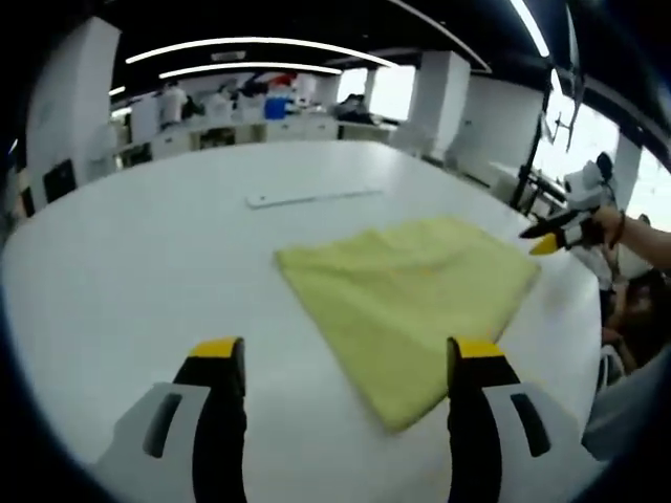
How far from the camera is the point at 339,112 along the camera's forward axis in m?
2.54

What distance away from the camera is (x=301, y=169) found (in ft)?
1.81

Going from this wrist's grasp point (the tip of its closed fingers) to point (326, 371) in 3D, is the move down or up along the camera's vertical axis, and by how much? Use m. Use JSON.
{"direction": "down", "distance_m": 0.044}

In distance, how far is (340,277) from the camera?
0.781ft

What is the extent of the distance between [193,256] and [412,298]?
26.9 cm

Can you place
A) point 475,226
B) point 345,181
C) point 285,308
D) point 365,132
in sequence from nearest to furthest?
point 285,308 < point 475,226 < point 345,181 < point 365,132

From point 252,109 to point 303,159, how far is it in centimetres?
175.1

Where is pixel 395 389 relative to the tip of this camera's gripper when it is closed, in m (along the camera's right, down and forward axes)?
(0.041, 0.057, 0.016)

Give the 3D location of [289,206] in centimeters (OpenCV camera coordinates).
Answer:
(-9.5, -7.0, 37.7)

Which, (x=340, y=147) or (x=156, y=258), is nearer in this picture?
(x=156, y=258)

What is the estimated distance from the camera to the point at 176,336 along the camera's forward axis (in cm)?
14.6

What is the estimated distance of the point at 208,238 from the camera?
274mm

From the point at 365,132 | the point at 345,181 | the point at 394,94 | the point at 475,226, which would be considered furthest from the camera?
the point at 394,94

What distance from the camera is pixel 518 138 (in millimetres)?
2886

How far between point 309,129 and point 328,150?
5.231 feet

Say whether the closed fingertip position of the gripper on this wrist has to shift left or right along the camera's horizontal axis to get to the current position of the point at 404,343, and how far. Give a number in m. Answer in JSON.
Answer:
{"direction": "right", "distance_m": 0.055}

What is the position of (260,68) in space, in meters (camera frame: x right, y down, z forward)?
(-2.245, -4.794, 4.226)

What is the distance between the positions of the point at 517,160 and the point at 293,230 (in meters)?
4.64

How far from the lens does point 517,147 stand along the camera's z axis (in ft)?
9.72

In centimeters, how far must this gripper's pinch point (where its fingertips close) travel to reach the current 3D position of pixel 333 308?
7.7

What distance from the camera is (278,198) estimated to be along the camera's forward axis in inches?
15.65

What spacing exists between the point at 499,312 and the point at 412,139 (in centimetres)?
268.6

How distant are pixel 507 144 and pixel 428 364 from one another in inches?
186.94

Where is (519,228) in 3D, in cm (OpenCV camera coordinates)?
(46.4, -4.9, 45.6)

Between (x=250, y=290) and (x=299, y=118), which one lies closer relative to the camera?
(x=250, y=290)

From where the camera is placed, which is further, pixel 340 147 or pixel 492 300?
pixel 340 147

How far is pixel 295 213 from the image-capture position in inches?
14.18
